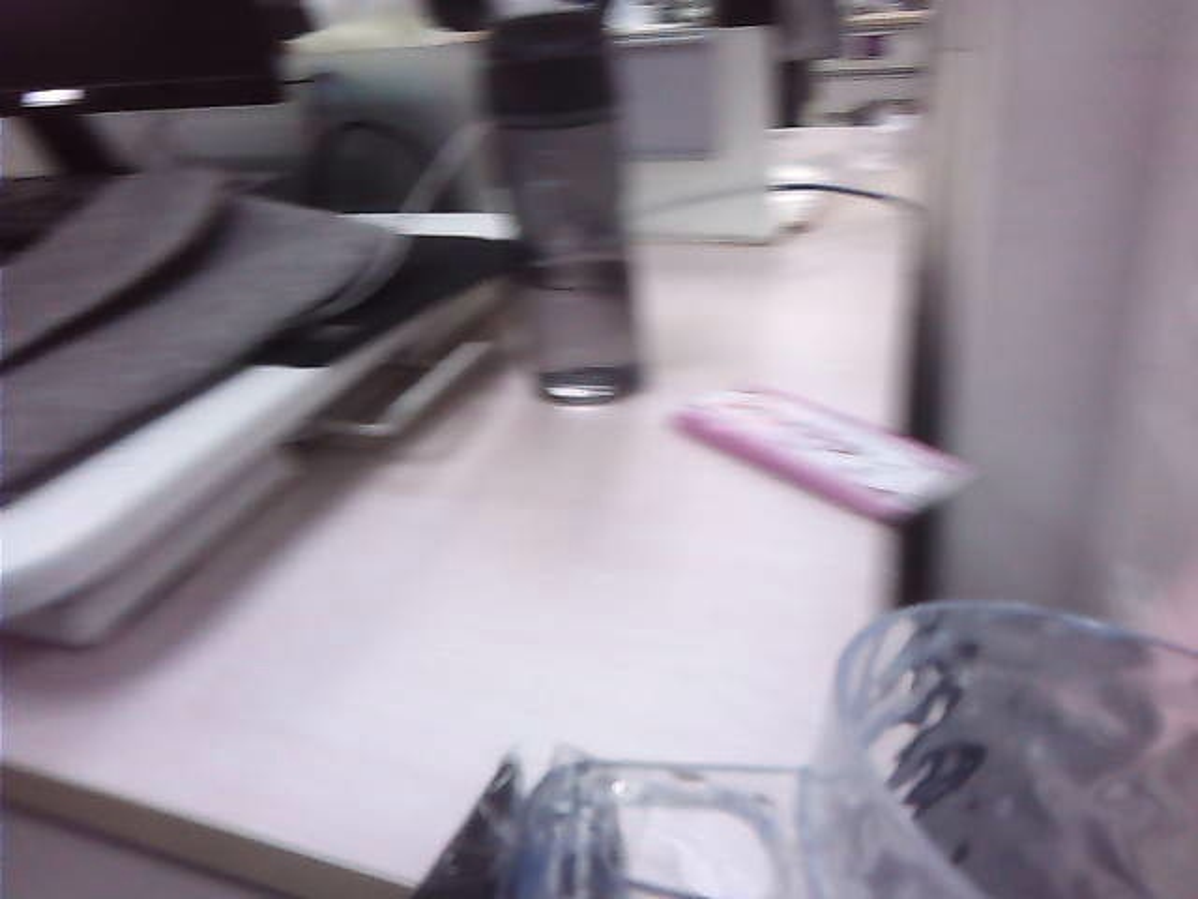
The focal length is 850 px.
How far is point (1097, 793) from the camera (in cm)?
12.4
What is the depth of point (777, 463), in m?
0.414
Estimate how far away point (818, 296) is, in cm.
66.0
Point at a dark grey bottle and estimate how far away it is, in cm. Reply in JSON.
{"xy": [547, 60], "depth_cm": 38.7}
